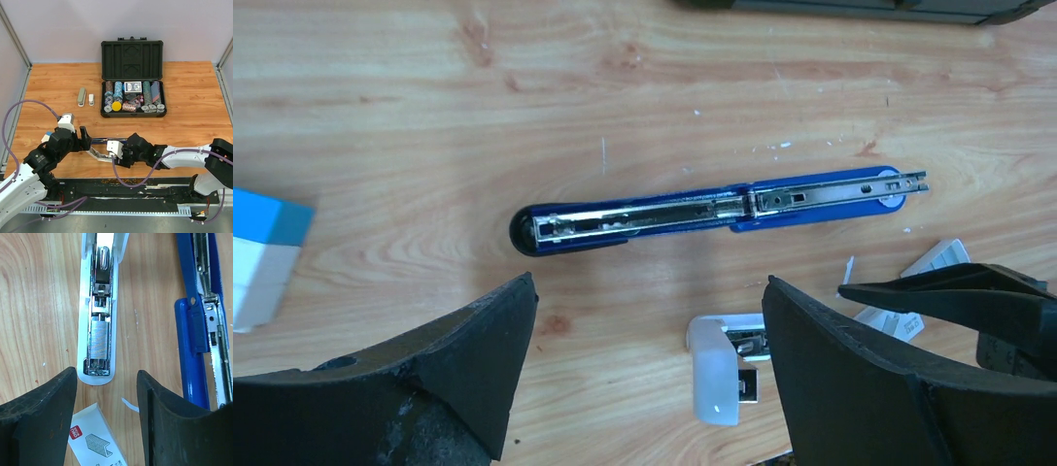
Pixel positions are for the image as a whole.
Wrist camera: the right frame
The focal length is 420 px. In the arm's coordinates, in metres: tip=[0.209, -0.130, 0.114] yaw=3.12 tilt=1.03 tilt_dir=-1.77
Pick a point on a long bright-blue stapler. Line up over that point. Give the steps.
Long bright-blue stapler: at (719, 207)
Going straight down, the gripper lands at: (597, 284)
Offset right in the picture ≈ 0.068 m
Offset up in the picture ≈ 0.046 m
Picture right, in the arm's axes = (cos(yaw), sin(yaw)) = (cos(3.12), sin(3.12)) = (-1.000, 0.022)
Picture up, in the arm's axes = (-sin(yaw), cos(yaw)) = (-0.022, -1.000)
Move = offset right × picture right + offset up × picture up = 0.068 × (-1.000, 0.022) + 0.046 × (-0.022, -1.000) = (-0.069, -0.045) m
Goal = tip + move = (0.209, -0.130) + (-0.069, -0.045) = (0.140, -0.175) m
Length of the move = √((-0.069)² + (-0.045)²) = 0.082 m
Lined up before the move (within 0.02 m)? 0.082 ≥ 0.02, so no
